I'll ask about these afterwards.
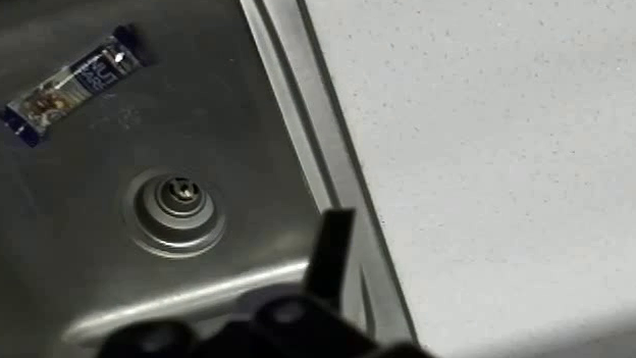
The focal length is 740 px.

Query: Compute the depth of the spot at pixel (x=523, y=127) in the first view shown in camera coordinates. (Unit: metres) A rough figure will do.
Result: Close to 0.65 meters.
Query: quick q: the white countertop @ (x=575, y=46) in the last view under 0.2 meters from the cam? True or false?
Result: False
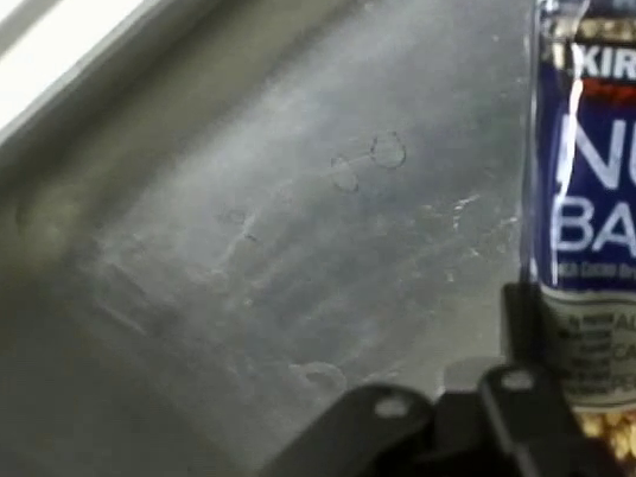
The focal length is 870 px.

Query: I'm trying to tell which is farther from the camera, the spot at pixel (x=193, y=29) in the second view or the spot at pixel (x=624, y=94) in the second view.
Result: My answer is the spot at pixel (x=193, y=29) in the second view.
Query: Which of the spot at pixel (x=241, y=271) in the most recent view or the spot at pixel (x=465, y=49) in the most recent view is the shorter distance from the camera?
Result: Looks like the spot at pixel (x=465, y=49) in the most recent view.
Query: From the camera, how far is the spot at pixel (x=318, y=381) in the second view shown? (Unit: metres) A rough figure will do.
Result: Roughly 0.44 meters.
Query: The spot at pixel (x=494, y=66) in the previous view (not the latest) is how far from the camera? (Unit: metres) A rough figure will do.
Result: Depth: 0.63 meters.
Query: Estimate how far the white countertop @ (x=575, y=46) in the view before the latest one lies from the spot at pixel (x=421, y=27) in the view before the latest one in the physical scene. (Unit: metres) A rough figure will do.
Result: The distance is about 0.14 meters.
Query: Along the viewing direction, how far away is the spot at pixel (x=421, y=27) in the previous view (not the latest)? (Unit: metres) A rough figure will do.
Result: It's 0.61 meters away.
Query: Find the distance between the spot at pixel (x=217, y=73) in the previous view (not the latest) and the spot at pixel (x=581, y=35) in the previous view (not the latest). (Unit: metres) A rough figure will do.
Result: Approximately 0.36 meters.
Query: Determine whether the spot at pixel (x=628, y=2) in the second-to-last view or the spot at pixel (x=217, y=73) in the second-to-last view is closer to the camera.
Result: It's the spot at pixel (x=628, y=2) in the second-to-last view.
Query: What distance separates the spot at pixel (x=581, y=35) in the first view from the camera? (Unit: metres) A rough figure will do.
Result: About 0.61 meters from the camera.
